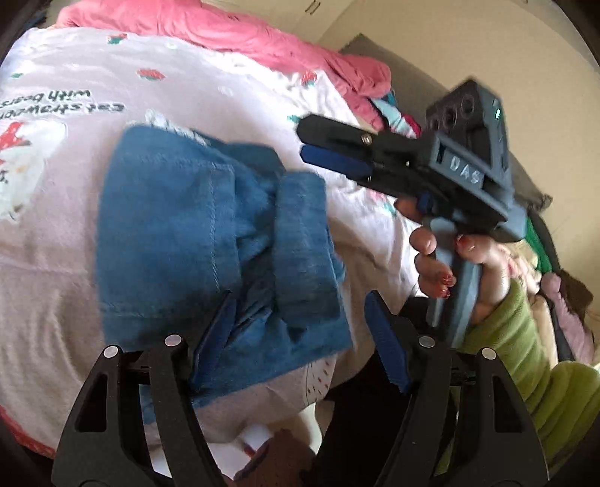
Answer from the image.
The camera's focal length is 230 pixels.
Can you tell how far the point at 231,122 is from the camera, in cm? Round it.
29 centimeters
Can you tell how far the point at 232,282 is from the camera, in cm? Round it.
12 centimeters
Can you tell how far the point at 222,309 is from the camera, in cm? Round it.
10 centimeters
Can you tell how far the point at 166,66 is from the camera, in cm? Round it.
29 centimeters
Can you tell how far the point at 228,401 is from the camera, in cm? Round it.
12 centimeters
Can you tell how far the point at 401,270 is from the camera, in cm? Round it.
30 centimeters
